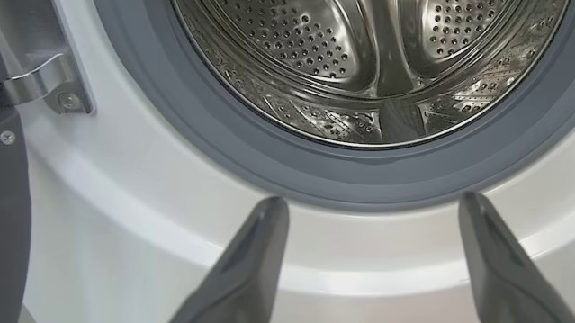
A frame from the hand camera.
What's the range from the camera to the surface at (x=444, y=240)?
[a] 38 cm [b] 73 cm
a
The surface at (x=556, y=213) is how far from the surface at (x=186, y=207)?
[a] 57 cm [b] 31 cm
b
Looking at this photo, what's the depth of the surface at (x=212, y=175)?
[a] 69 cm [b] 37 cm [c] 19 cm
b
